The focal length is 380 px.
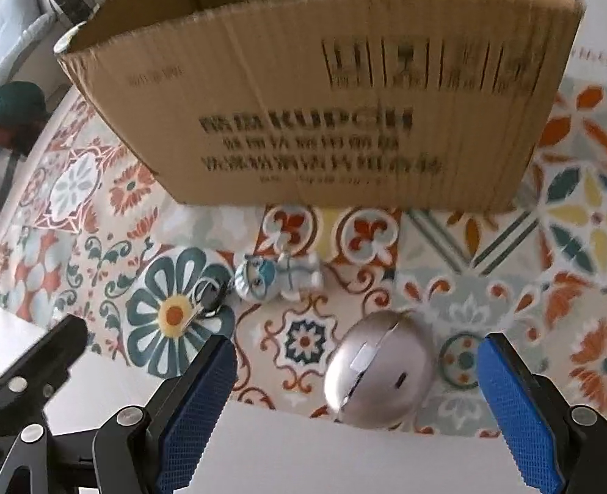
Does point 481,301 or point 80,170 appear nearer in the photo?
point 481,301

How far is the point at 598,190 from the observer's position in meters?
0.202

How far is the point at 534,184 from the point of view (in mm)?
217

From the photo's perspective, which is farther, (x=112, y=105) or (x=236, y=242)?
(x=236, y=242)

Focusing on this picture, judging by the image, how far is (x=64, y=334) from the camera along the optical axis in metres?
0.126

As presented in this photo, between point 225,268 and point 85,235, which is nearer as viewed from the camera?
point 225,268

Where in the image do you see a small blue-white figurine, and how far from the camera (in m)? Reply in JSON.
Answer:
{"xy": [278, 279], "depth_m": 0.210}

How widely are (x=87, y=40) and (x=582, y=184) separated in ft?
1.069

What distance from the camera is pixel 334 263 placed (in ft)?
0.751

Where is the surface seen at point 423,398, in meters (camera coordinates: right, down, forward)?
(0.057, 0.075, 0.167)

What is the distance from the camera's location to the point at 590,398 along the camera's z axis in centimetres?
15.3

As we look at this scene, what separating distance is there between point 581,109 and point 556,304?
0.576 feet

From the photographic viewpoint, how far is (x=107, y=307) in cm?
25.9

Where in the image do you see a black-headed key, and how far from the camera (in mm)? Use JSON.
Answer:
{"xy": [207, 300], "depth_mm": 228}

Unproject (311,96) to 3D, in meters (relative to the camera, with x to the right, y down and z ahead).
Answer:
(0.002, -0.064, 0.151)

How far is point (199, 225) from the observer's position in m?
0.266

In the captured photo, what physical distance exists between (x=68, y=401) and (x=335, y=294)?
226 millimetres

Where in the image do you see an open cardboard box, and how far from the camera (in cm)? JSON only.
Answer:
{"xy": [333, 107], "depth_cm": 15.6}

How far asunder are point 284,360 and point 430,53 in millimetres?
174

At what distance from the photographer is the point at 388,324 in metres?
0.180

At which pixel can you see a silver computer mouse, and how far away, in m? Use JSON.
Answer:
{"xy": [381, 379], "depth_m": 0.167}
